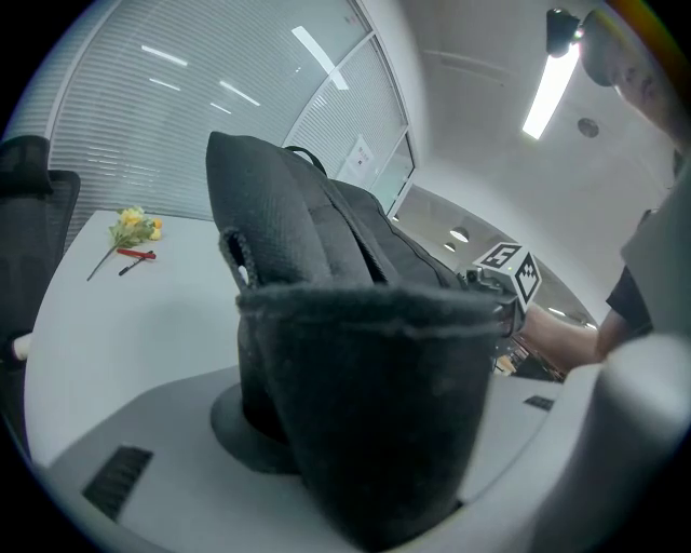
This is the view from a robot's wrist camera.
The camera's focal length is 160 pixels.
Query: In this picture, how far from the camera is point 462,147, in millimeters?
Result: 1960 mm
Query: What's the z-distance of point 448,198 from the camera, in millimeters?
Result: 2168 mm
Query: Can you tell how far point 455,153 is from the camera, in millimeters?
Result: 2035 mm
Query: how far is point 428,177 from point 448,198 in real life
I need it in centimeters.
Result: 47.7 cm
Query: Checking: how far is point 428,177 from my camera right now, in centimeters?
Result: 225.3 cm
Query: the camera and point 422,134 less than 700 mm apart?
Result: nope
